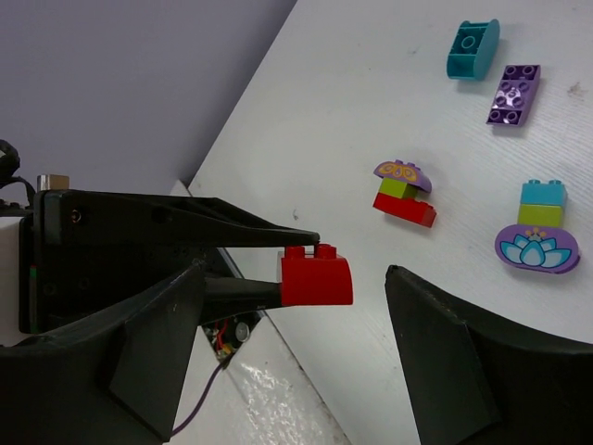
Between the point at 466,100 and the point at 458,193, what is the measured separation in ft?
0.35

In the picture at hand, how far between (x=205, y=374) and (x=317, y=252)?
0.53 m

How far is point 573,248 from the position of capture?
0.983ft

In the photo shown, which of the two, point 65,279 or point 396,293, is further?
point 65,279

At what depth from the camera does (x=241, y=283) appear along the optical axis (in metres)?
0.20

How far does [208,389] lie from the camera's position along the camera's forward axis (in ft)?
2.00

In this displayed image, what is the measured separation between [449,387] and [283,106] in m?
0.58

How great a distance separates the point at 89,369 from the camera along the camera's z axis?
6.9cm

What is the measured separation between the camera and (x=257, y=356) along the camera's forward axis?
0.55 m

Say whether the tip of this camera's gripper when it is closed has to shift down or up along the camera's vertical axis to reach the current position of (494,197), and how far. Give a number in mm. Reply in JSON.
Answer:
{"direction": "up", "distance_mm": 46}

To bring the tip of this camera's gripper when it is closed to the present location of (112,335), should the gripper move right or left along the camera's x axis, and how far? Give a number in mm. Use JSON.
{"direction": "left", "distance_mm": 39}

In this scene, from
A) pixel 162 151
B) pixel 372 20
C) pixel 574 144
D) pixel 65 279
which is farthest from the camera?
pixel 162 151

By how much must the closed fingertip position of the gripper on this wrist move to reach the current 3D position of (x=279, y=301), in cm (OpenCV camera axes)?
(-0.7, 2.0, 3.7)

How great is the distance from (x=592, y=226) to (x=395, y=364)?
0.774 ft

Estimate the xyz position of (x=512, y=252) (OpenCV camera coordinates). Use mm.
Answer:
(199, 29, 328)

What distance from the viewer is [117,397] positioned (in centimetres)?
7.9

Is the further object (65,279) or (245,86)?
(245,86)

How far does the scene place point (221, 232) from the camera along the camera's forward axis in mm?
177

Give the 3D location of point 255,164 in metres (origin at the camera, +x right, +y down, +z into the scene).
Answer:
(-0.066, -0.098, 0.636)

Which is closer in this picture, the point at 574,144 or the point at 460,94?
the point at 574,144

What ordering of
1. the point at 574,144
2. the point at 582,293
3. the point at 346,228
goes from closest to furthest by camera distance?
the point at 582,293
the point at 574,144
the point at 346,228

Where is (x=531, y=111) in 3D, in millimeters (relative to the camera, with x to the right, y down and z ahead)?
(242, -111, 367)

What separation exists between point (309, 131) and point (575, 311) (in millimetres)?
397

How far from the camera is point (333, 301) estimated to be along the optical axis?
6.43 inches

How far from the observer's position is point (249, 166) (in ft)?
2.12

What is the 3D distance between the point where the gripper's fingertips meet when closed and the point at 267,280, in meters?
0.42

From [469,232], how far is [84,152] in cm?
64.4
